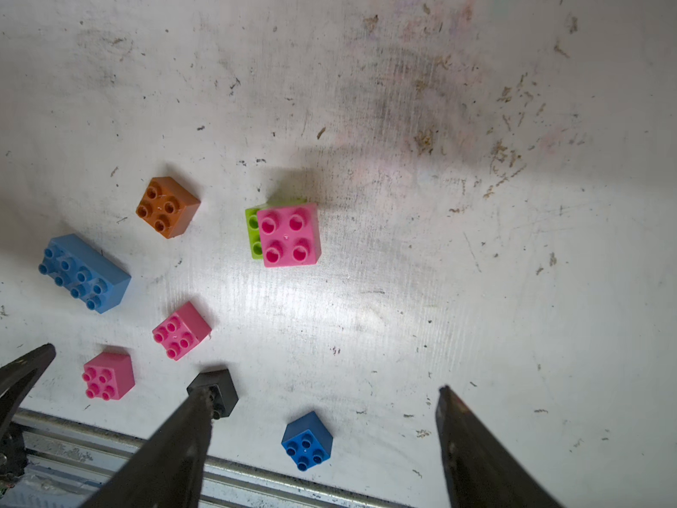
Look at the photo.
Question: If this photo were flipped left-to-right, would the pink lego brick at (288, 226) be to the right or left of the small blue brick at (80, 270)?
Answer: left

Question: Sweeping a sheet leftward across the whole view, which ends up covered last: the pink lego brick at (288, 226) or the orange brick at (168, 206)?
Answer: the orange brick

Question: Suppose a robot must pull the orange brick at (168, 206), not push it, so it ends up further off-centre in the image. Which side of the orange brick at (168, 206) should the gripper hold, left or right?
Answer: left

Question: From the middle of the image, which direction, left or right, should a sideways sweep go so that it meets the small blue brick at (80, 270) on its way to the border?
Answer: left

